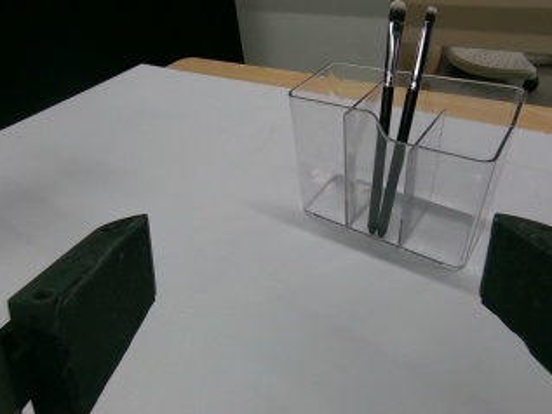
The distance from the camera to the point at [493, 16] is 119.2 centimeters.
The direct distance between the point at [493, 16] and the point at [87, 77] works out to 136.3 centimeters.
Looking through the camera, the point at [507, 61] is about 160.1 centimeters away.
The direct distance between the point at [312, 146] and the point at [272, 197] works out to 8.1 centimeters.
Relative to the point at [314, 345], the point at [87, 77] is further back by 109.4 centimeters.
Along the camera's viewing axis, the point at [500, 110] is 22.2 centimeters out.
